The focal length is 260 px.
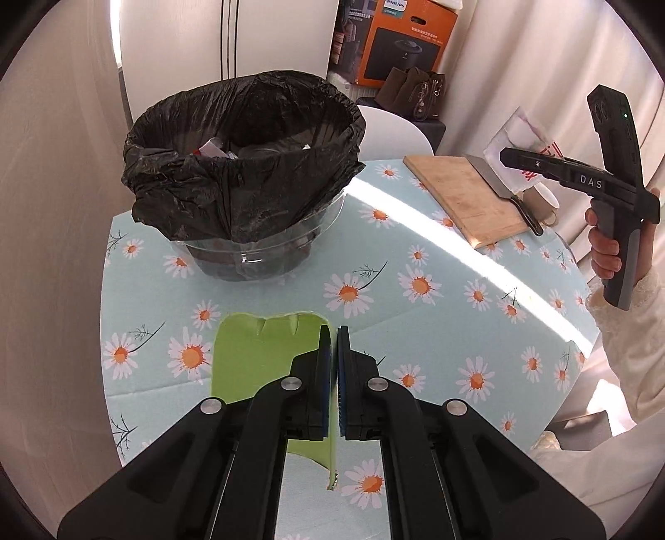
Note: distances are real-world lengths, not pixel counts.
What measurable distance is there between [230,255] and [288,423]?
0.606ft

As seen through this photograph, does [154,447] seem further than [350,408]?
No

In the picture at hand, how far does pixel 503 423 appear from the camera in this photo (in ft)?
0.79

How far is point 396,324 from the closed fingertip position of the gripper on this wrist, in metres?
0.19

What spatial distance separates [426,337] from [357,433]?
26.3 cm

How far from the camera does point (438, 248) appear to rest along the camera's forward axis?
38.6 cm

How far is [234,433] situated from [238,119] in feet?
1.23

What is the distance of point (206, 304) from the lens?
28.1 centimetres

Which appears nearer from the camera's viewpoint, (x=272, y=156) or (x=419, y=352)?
(x=272, y=156)

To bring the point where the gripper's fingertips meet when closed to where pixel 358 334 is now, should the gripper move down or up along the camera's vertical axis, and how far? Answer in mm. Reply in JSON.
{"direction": "down", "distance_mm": 40}

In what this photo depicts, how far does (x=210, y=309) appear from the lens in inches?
10.96

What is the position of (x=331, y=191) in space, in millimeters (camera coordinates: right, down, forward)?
(0, -61, 194)

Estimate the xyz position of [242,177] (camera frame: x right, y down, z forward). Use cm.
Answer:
(-5.8, -6.0, 15.2)

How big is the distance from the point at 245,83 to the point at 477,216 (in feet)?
1.49

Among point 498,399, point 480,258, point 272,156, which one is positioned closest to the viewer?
point 272,156

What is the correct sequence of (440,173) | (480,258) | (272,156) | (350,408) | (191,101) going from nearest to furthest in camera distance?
(350,408) < (272,156) < (191,101) < (480,258) < (440,173)

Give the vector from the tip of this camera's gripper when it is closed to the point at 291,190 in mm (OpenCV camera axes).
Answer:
(-29, -92, 46)

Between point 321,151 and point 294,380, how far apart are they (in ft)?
0.49

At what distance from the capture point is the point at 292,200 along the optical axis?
18.5cm

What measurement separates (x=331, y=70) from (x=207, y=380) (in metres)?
1.41

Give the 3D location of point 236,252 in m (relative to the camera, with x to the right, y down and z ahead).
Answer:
(-0.086, -0.016, 0.219)

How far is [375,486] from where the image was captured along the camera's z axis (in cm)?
19.5

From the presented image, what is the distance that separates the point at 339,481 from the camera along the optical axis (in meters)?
0.20

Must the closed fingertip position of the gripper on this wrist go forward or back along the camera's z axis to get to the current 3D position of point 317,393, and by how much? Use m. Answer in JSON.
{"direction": "back", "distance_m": 0.054}

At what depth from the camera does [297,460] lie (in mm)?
198

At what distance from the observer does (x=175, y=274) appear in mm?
294

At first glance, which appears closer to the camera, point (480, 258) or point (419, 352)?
point (419, 352)
